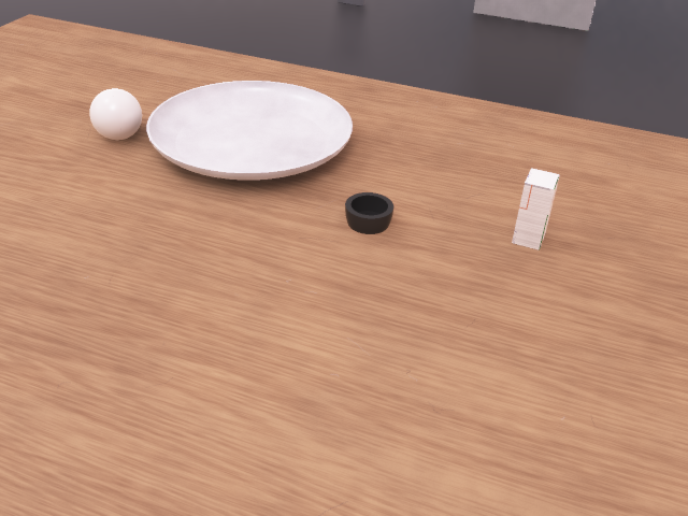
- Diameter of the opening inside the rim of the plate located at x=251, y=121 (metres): 0.169 metres
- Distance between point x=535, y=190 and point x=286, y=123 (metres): 0.254 metres
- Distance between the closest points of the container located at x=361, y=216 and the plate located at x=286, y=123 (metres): 0.047 metres
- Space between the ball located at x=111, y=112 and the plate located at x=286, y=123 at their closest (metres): 0.008 metres
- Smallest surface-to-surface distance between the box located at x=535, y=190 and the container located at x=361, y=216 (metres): 0.088 metres
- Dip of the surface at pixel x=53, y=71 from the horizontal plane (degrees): 0°
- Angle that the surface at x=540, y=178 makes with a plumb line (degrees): 89°
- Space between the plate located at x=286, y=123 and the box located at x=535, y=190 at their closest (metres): 0.153 metres
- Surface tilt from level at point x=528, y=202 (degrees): 90°
